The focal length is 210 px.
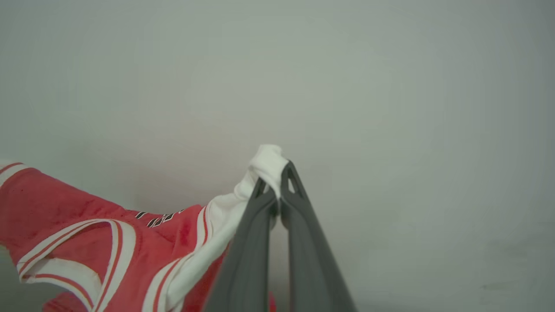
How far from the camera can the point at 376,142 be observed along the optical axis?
277 millimetres

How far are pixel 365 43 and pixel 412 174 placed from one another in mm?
184

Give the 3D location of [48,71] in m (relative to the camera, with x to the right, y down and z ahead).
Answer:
(-0.346, -0.126, 0.301)

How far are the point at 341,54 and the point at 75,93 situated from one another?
38.9 cm

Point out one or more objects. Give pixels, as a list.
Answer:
- garment (86, 234)

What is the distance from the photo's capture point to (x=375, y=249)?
0.357 m

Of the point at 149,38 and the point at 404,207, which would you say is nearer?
the point at 149,38

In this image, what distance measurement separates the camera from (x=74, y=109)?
32.2 cm

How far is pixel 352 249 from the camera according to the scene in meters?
0.364

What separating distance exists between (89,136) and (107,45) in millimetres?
160

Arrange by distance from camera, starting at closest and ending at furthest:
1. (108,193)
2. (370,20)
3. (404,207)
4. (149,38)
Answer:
(370,20)
(149,38)
(404,207)
(108,193)

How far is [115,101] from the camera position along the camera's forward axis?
30.5 cm

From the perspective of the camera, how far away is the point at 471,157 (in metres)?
0.266

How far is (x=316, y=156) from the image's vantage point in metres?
0.298

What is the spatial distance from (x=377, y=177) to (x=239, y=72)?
0.234 m

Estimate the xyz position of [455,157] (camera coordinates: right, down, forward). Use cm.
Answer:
(23.4, 0.4, 26.9)

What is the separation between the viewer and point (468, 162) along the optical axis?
0.269 m

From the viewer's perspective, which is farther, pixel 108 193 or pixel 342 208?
pixel 108 193
